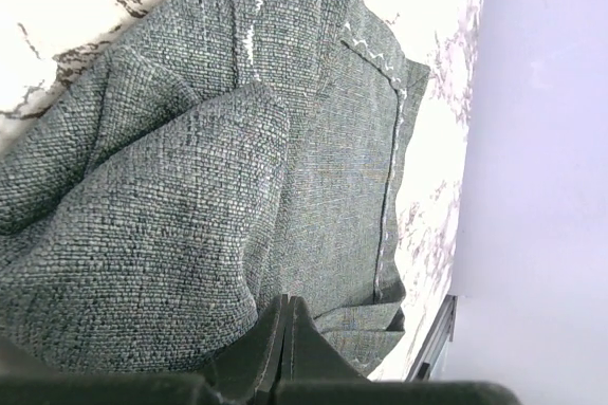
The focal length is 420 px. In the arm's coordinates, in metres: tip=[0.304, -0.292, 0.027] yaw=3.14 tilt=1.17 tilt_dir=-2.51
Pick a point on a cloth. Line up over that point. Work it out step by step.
Cloth: at (213, 173)
Spot straight below the gripper: (255, 298)
Offset right in the image ≈ -0.042 m
Offset up in the image ≈ 0.051 m
Image right, in the arm's axes = (cos(yaw), sin(yaw)) = (cos(3.14), sin(3.14)) = (-1.000, 0.002)
Image up, in the arm's axes = (-sin(yaw), cos(yaw)) = (-0.002, -1.000)
Move = offset right * image right + offset up * image up = -0.042 * (-1.000, 0.002) + 0.051 * (-0.002, -1.000) = (0.042, -0.051) m
Target = tip + move = (0.304, -0.292) + (0.042, -0.051) = (0.346, -0.343) m
Distance to move = sqrt(0.042^2 + (-0.051)^2) = 0.066 m
Lined up already (within 0.02 m)? 0.066 >= 0.02, so no
